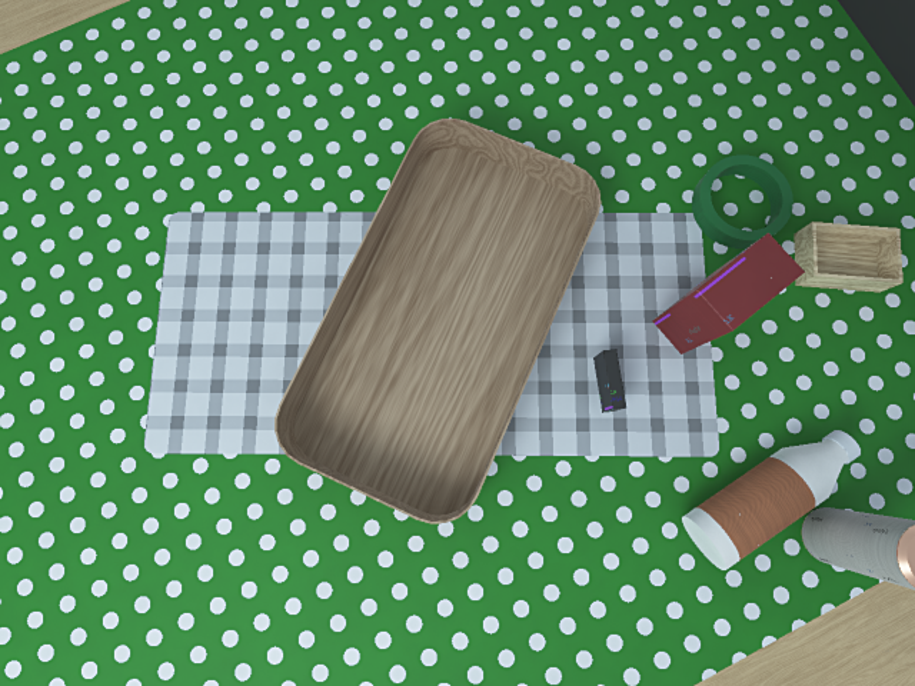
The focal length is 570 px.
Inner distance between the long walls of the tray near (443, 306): 201 mm
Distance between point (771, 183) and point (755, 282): 195 mm
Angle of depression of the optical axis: 79°
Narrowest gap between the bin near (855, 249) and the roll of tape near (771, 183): 20 mm
